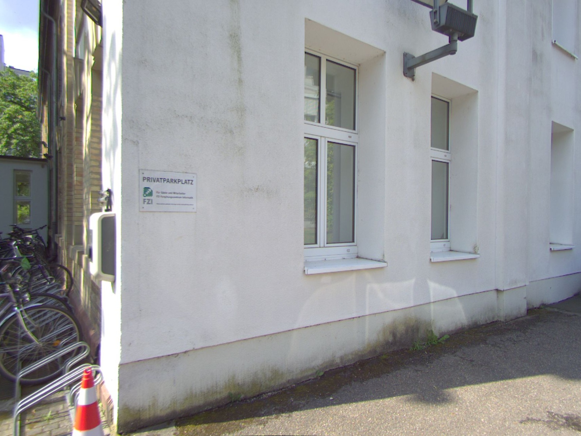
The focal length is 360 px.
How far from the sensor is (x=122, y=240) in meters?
6.73

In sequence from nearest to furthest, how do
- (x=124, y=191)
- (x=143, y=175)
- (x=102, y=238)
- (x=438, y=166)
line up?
(x=438, y=166) < (x=143, y=175) < (x=124, y=191) < (x=102, y=238)

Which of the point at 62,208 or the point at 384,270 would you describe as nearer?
the point at 384,270

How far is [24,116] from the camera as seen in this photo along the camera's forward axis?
1118 inches

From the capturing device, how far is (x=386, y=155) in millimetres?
5020

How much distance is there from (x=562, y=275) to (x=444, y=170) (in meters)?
4.50

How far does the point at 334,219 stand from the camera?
3.51m

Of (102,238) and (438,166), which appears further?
(102,238)

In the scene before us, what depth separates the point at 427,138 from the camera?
444 centimetres

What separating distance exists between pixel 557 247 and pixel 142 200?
7602 mm

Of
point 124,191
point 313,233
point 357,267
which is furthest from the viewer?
point 124,191

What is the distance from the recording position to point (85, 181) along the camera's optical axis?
10953 mm

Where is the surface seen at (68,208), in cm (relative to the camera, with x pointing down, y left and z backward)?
(-39, 949, -1499)

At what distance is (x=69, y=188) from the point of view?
15.0 m

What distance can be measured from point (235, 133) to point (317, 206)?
3.42ft

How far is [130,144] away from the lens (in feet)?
22.0

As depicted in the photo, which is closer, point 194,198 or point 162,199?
point 194,198

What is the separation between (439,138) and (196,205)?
3.15m

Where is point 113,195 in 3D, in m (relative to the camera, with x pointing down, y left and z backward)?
(-0.43, 3.48, -6.94)

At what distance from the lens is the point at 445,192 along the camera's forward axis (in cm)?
466

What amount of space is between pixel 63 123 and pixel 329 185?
20579 millimetres

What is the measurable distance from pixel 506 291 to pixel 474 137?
241 cm

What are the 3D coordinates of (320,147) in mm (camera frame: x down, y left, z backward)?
(-637, -278, -3386)
